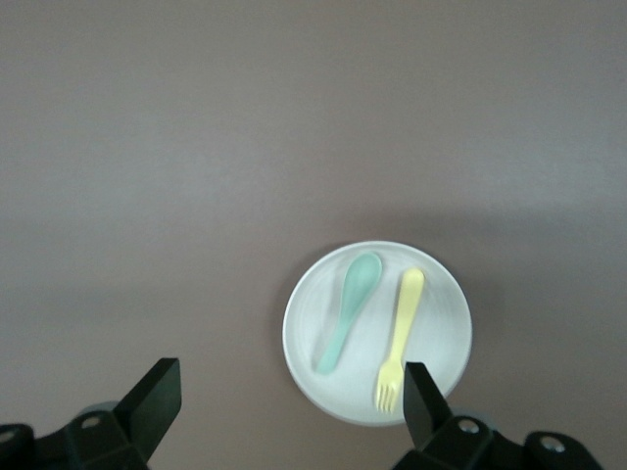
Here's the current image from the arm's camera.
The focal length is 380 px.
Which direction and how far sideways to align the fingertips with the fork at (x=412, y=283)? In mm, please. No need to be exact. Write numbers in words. Right: one hundred fourteen millimetres
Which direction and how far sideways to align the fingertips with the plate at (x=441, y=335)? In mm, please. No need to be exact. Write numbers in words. Right: one hundred forty-eight millimetres
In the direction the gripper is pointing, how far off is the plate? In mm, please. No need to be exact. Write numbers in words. Two hundred forty-nine millimetres
